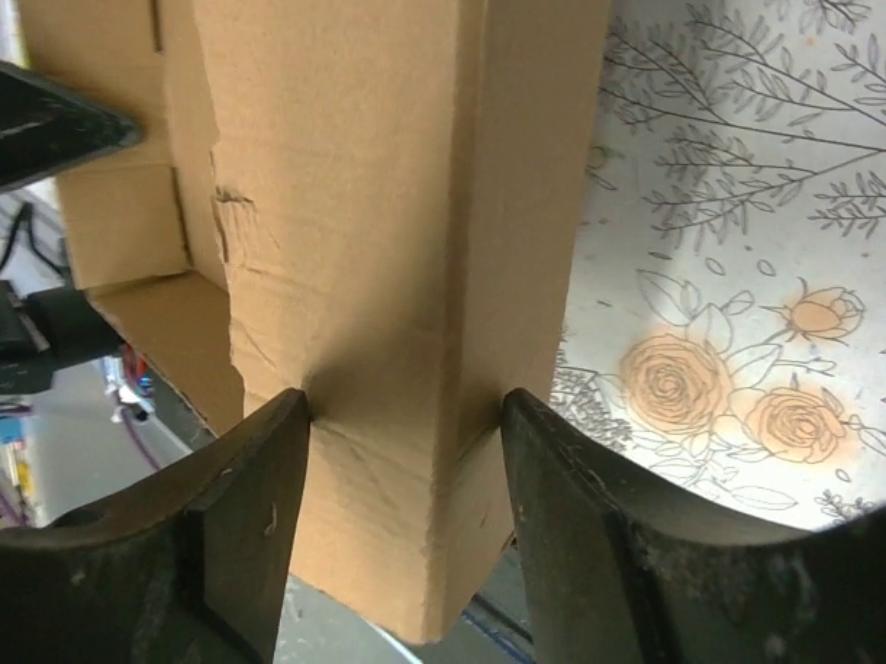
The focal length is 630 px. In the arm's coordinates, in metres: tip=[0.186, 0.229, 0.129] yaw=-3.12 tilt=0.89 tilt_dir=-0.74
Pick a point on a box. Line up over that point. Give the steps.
Box: pixel (322, 239)
Going straight down, the gripper lands at: (404, 400)
Error right in the picture ≈ -0.003 m
Error up in the picture ≈ 0.040 m
Picture right, in the arm's axes = (cos(yaw), sin(yaw)) = (cos(-3.12), sin(-3.12)) = (-1.000, -0.022)
Picture up, in the arm's axes = (-sin(yaw), cos(yaw)) = (0.022, -1.000)
Move = error right · picture right + error up · picture up = -0.003 · (-1.000, -0.022) + 0.040 · (0.022, -1.000) = (0.004, -0.040) m
New position = tip + move = (0.186, 0.229) + (0.004, -0.040) = (0.190, 0.189) m
Distance to move = √(0.004² + (-0.040)²) = 0.040 m
Lined up before moving (within 0.02 m)? 0.040 ≥ 0.02, so no
